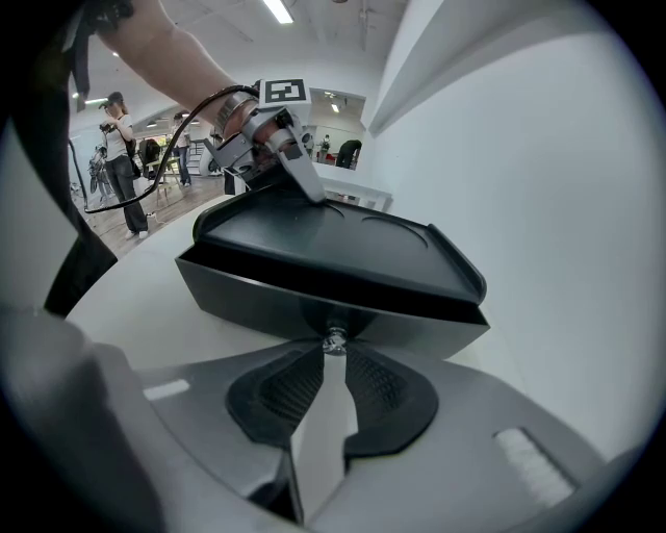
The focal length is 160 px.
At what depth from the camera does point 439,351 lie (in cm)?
11.8

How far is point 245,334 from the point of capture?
0.380 ft

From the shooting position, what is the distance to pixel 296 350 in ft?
0.255

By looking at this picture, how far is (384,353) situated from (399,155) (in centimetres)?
112.8

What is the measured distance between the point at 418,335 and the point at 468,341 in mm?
61

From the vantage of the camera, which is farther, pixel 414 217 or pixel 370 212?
pixel 414 217

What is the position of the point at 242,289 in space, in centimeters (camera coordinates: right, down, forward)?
(-6.3, 1.8, 9.8)

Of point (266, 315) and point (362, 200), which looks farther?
point (362, 200)

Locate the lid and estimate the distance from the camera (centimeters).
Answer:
(342, 245), 12.4 centimeters

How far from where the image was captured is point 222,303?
10.8 centimetres

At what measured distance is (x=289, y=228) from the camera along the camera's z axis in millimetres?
127

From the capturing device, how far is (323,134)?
3.676 m

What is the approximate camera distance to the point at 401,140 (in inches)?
32.68

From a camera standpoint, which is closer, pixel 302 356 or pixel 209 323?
pixel 302 356

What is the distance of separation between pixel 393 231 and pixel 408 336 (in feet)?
0.332

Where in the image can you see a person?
(121, 156)

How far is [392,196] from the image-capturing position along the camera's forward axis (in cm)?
85.0

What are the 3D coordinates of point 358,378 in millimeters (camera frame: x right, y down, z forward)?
(15, 72, 85)

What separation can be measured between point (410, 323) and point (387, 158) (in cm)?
139.8
